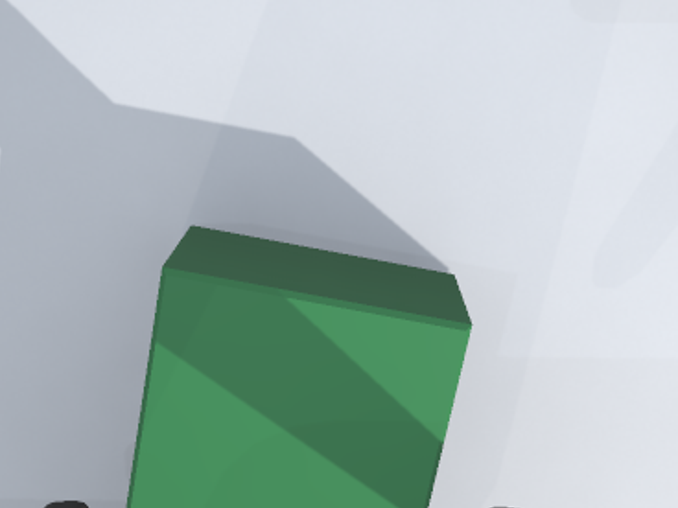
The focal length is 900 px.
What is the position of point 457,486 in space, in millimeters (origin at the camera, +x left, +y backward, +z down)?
(-21, -163, 41)

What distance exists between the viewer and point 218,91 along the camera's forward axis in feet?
0.472

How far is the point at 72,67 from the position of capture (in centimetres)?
14.3

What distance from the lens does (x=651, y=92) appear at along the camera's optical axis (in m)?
0.143

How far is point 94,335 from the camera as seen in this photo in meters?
0.156

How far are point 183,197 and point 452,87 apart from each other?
0.156 feet

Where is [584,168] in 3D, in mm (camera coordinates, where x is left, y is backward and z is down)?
(-40, -147, -14)

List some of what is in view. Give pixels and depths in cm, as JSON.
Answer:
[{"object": "block", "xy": [284, 448], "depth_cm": 13.4}]

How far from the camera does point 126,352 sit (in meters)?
0.157

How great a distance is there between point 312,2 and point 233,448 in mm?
69

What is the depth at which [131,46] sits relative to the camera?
142 millimetres

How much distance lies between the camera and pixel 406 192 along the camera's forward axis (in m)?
0.148

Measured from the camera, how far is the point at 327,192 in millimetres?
148
